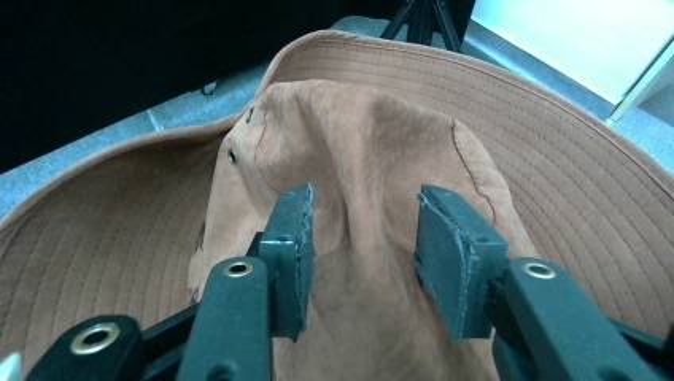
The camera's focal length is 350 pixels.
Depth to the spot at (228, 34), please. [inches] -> About 47.0 in.
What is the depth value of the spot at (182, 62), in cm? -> About 116.9 cm.
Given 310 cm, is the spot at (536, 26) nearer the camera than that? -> Yes.
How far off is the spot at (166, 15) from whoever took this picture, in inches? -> About 40.6 in.
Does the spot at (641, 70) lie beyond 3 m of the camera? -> No.
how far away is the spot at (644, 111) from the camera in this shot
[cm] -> About 136.7 cm.
